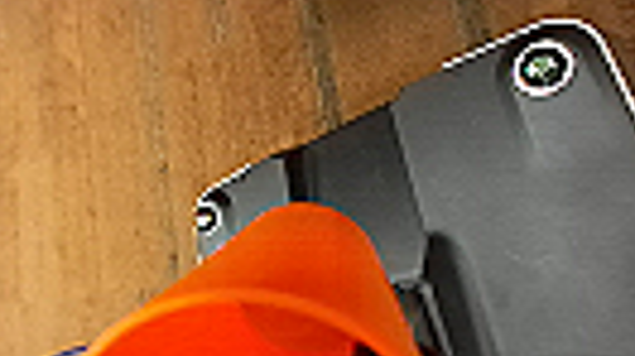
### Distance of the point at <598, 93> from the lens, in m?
0.416 metres

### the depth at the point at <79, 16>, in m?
1.607 metres

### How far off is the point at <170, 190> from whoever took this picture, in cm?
125.4 centimetres

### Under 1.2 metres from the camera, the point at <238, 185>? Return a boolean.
true

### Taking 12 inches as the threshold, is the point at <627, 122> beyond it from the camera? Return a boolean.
true

